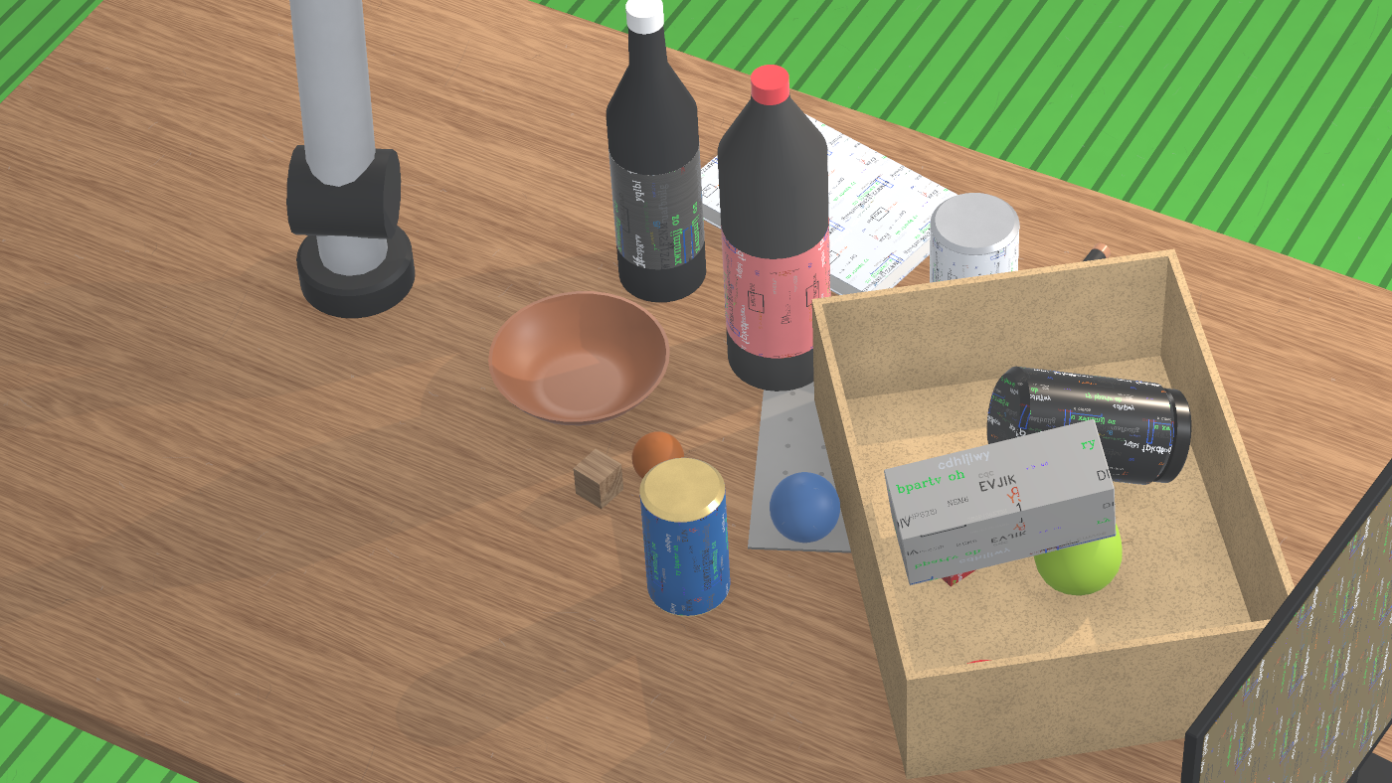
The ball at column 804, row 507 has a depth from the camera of 2.8 m.
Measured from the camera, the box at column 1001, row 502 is 2.6 m away.
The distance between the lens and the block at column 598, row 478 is 2.8 m.
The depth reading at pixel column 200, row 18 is 3.3 m.
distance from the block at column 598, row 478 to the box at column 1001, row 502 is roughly 0.4 m
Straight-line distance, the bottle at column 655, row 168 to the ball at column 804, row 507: 0.3 m.
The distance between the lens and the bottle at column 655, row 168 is 2.9 m.
